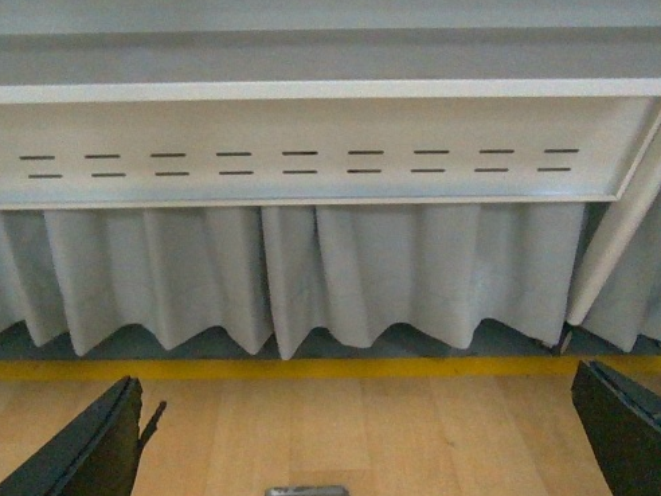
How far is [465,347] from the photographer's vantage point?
0.890 m

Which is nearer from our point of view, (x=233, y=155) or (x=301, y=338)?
(x=233, y=155)

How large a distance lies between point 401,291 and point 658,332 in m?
0.454

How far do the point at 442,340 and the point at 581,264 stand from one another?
0.254 metres

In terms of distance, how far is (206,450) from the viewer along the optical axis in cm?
78.1

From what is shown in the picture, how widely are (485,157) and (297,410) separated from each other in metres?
0.479

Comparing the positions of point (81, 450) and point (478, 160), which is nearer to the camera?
point (81, 450)

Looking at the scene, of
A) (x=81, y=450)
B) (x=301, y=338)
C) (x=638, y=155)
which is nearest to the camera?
(x=81, y=450)

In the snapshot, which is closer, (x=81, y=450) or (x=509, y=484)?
(x=81, y=450)

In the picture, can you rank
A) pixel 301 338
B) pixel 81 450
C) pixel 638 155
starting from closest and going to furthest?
1. pixel 81 450
2. pixel 638 155
3. pixel 301 338

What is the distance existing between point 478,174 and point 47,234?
2.290 ft

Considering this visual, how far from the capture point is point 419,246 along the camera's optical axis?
0.910 meters

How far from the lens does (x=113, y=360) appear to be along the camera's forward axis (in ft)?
3.118

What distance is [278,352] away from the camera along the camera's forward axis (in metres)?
0.956

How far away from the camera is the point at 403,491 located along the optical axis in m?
0.738

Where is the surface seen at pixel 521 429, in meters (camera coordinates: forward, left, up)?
(0.833, -0.293, -0.279)

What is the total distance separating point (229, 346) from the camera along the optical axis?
0.969m

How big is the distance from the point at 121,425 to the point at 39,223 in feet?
2.937

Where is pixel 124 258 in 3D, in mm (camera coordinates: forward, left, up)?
(896, 355, -18)

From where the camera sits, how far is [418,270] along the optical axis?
0.937 m

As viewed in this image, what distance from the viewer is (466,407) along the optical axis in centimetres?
86.6

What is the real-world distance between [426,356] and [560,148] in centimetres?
41.3

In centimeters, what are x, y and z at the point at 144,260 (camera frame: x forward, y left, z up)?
(89.3, 31.8, -2.1)
